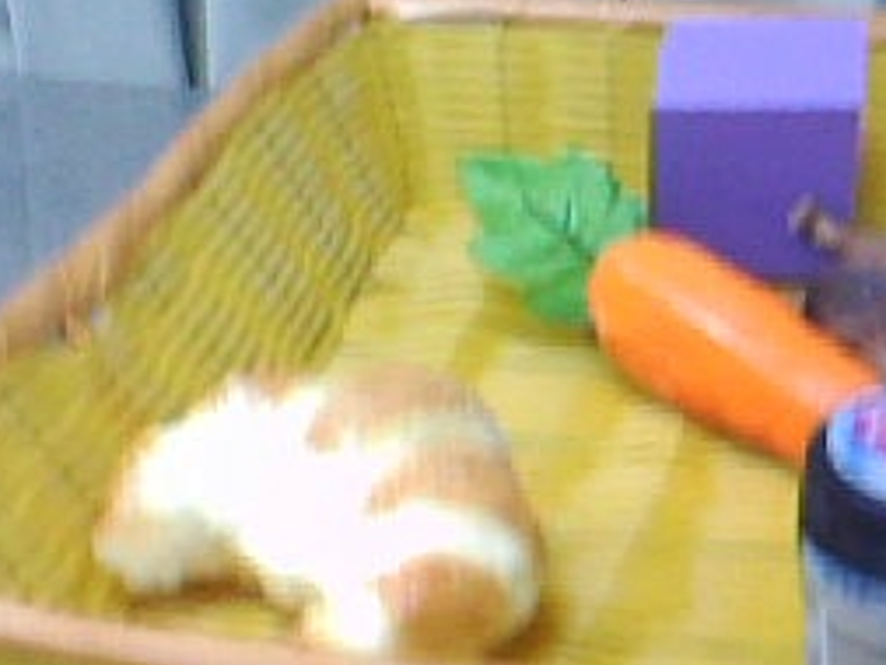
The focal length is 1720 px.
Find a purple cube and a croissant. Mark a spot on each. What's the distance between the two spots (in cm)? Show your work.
Purple cube: at (758, 106), depth ≈ 48.8 cm
Croissant: at (358, 495), depth ≈ 34.9 cm
Difference across the image ≈ 16.0 cm
Depth difference = 48.8 - 34.9 = 13.9 cm
Distance = √(difference across the image² + depth difference²) = √(16.0² + 13.9²) = 21.2 cm
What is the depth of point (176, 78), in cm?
78.7
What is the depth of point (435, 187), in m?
0.58
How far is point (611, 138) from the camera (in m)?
0.57
